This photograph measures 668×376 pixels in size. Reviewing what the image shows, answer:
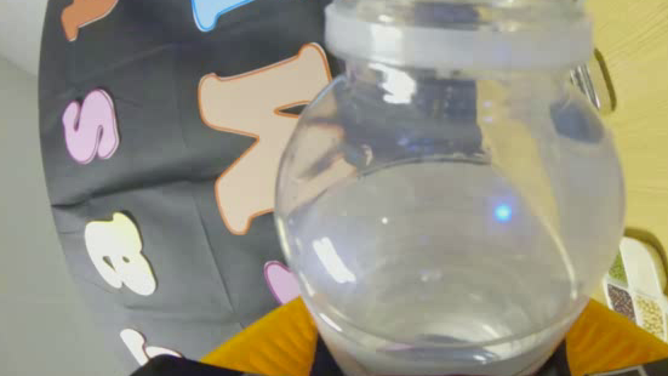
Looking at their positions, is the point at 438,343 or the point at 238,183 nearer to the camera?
the point at 438,343

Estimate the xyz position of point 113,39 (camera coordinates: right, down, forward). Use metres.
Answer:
(-0.640, -0.409, 0.901)

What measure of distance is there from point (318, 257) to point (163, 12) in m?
1.015

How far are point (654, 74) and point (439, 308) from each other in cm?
30.6

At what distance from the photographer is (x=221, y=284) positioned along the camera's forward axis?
2.811 feet

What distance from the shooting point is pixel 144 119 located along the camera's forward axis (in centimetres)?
87.7

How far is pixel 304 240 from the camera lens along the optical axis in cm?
7.7

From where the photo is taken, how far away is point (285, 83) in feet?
2.484

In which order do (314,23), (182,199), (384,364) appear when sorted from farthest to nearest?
(182,199)
(314,23)
(384,364)

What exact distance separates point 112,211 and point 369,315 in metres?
1.059

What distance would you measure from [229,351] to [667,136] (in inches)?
12.95

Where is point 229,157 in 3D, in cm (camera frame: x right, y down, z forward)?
(-21.8, -6.5, 80.6)

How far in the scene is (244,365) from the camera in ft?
0.315

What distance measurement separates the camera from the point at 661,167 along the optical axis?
24.5 cm

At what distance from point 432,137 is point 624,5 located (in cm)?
31.7

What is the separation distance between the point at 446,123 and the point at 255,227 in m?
0.778

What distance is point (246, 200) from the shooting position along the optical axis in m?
0.804

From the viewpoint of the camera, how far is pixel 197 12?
0.816 metres

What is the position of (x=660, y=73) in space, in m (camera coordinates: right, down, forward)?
(0.247, -0.095, 0.217)

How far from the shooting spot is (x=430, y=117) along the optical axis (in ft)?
0.198

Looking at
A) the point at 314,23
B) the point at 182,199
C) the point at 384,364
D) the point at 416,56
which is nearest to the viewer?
the point at 416,56

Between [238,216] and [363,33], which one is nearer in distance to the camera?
[363,33]

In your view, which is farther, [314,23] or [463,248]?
[314,23]
